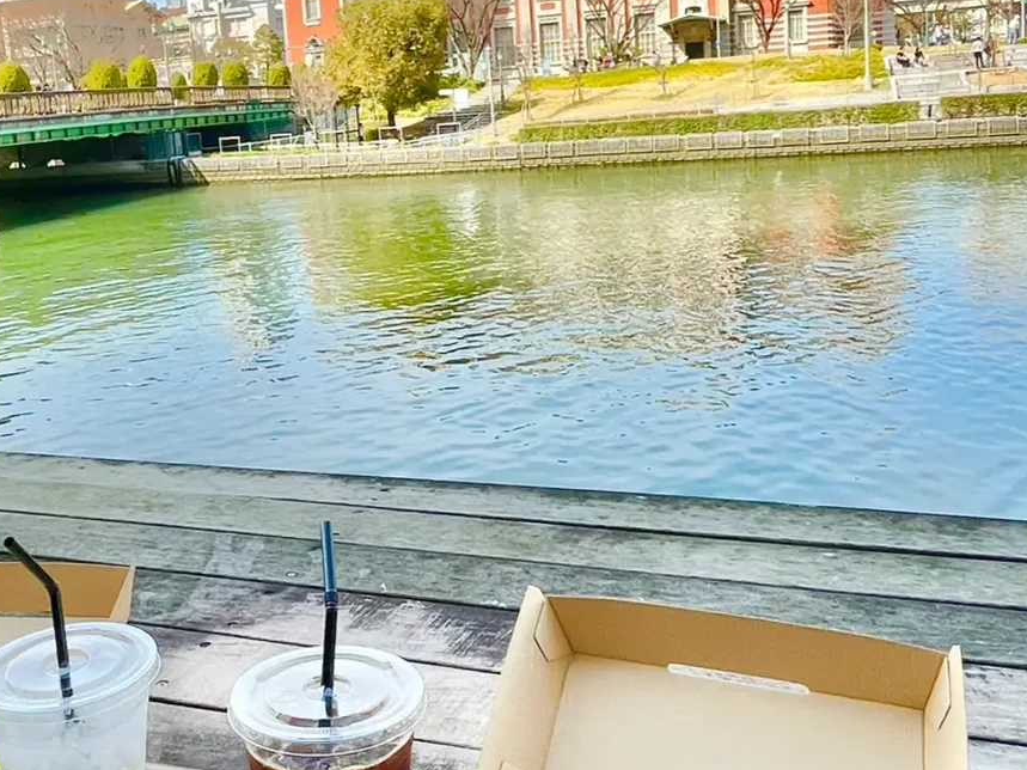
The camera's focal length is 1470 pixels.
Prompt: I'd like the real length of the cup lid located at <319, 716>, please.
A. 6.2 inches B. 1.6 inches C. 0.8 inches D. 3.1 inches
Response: D

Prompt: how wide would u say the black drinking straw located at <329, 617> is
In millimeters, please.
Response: 6 millimeters

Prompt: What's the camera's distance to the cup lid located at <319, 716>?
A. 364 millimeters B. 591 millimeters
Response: B

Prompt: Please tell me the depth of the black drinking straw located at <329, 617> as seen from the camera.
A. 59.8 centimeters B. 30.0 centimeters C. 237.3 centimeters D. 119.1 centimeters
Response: A

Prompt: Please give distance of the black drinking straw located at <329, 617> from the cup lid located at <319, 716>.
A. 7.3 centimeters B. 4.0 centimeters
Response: B

